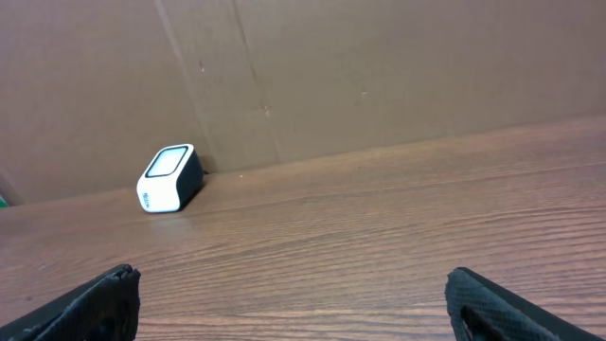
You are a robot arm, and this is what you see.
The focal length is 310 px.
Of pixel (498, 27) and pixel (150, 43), pixel (150, 43) is higher.
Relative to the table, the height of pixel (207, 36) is 0.27 m.
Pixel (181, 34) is 0.29 m above the table.
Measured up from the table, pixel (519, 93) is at 0.06 m.
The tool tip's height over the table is 0.19 m.
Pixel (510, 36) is 0.16 m above the table.
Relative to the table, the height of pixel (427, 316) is 0.00 m.
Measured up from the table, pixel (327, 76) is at 0.16 m.
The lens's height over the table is 0.26 m.
